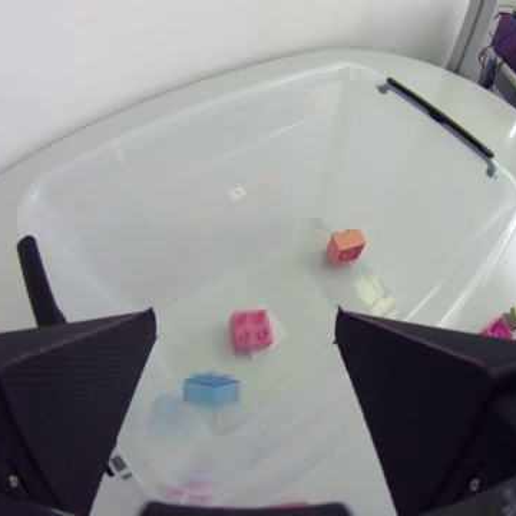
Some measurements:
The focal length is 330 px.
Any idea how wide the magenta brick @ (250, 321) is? 3.5 cm
